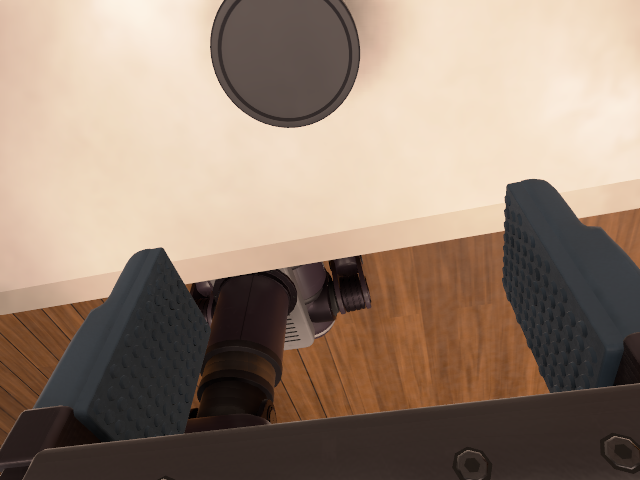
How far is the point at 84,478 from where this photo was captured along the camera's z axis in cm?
6.7

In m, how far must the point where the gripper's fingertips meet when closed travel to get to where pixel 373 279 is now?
1.70

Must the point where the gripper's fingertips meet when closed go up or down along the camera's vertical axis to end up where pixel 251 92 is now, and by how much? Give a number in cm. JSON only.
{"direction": "up", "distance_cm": 10.6}

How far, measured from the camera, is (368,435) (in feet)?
0.20

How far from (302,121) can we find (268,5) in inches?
2.89

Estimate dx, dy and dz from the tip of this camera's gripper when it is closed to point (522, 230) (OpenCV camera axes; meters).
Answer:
(0.043, -0.010, -0.026)

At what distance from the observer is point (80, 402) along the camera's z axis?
0.09m

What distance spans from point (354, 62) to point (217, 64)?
0.09 meters

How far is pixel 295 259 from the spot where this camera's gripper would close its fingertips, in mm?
370

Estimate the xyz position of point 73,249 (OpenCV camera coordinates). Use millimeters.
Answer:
(-279, 11, 498)

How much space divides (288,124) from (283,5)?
0.07 metres

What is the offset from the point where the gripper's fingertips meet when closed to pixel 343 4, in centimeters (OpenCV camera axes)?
(0.8, -14.6, 12.7)

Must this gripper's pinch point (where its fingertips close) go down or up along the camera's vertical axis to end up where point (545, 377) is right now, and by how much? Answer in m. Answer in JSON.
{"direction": "down", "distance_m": 0.026}

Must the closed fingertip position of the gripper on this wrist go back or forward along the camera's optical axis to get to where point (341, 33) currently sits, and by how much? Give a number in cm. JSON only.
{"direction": "forward", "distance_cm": 13.8}

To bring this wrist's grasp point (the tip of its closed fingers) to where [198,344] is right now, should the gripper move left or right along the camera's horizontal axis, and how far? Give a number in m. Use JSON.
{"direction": "left", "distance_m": 0.044}

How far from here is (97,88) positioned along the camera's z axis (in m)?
0.38

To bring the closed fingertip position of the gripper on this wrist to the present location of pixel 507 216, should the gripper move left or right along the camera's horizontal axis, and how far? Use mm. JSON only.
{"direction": "right", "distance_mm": 43}

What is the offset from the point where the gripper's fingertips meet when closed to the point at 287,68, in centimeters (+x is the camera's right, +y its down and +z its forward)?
(-2.6, -11.8, 15.1)

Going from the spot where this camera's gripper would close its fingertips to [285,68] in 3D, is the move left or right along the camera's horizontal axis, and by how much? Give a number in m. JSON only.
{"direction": "left", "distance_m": 0.027}

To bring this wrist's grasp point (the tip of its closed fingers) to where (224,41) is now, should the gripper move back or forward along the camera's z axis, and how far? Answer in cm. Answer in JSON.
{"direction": "forward", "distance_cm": 14.2}
